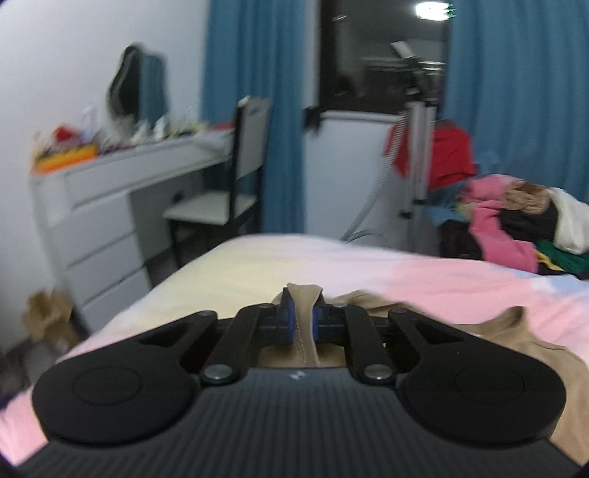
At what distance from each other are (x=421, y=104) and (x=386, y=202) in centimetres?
74.2

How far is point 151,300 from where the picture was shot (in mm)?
335

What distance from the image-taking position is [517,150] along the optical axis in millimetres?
1028

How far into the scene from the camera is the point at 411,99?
0.79m

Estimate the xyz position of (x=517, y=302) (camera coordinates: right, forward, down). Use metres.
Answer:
(0.309, 0.286, 0.105)

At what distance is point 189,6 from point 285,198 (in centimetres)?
145.7

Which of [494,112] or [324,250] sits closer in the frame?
[324,250]

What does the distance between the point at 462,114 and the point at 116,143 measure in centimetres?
165.1

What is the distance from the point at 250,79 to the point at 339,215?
100.1 cm

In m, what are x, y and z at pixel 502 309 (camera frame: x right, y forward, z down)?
(0.273, 0.281, 0.110)

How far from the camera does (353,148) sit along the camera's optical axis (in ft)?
4.81

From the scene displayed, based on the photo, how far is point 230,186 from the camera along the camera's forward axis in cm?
113.3

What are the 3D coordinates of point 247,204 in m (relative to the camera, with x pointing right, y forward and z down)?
(-0.263, 1.371, -0.121)

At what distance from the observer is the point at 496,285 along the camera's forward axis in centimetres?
32.3

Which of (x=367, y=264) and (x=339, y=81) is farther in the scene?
(x=339, y=81)

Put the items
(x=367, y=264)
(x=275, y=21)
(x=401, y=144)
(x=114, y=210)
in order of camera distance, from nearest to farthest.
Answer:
(x=367, y=264), (x=114, y=210), (x=401, y=144), (x=275, y=21)

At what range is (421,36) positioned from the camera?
116.3 centimetres

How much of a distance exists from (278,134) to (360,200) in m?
0.61

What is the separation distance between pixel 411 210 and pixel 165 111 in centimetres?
140.8

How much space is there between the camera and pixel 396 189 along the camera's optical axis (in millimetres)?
1414

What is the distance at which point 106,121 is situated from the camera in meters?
1.03

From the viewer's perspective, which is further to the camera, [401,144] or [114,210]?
[401,144]

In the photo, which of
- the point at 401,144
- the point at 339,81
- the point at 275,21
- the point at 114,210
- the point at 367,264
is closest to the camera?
the point at 367,264
